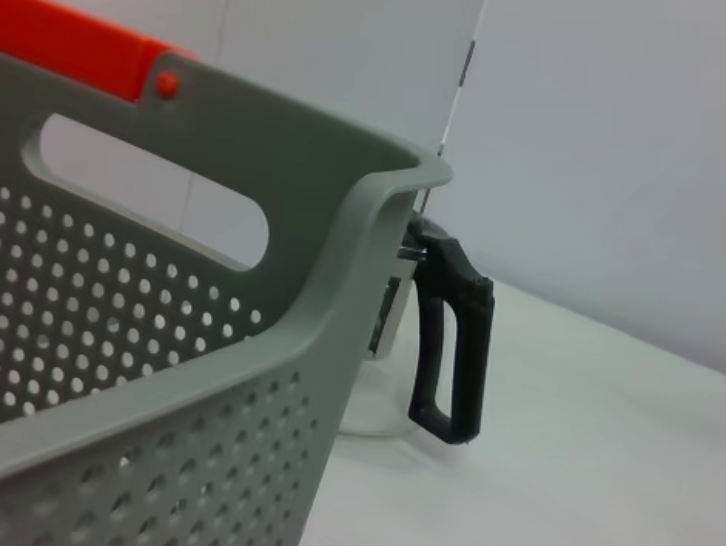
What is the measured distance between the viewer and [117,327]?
1.169ft

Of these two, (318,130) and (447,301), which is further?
(447,301)

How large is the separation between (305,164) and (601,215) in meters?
0.60

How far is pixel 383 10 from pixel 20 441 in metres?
0.63

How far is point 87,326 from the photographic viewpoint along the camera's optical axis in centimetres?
36.1

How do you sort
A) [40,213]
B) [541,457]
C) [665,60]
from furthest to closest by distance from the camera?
1. [665,60]
2. [541,457]
3. [40,213]

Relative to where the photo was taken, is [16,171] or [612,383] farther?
[612,383]

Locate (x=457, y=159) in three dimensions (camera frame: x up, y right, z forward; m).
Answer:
(0.109, 0.091, 0.906)

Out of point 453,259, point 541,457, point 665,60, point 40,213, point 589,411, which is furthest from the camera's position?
point 665,60

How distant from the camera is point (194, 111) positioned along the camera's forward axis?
329 millimetres

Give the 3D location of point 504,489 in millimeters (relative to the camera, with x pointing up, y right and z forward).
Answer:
(-118, 77, 503)

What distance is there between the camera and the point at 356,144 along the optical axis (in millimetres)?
297

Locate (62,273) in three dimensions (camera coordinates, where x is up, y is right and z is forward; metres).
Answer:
(-0.001, -0.115, 0.366)

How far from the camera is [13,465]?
140mm

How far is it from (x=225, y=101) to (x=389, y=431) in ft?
0.84

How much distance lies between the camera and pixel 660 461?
0.59 meters

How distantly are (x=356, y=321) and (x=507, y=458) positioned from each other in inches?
12.25

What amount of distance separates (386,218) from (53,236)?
0.18 metres

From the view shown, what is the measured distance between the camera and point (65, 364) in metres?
0.37

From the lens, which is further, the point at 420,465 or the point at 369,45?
the point at 369,45

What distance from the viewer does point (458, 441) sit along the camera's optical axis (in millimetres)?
492

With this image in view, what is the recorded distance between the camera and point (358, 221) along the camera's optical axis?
217 millimetres
